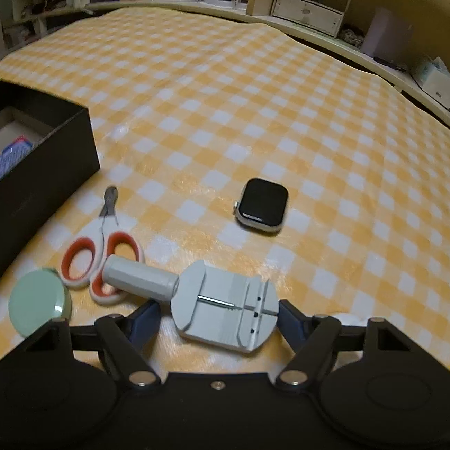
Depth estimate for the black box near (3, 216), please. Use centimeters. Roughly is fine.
~13 centimeters
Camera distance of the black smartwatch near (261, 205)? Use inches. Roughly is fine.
~8 inches
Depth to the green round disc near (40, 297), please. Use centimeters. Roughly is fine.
~14 centimeters
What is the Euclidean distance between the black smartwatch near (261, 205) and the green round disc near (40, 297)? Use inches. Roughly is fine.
~7 inches
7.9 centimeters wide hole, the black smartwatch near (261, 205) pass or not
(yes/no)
Yes
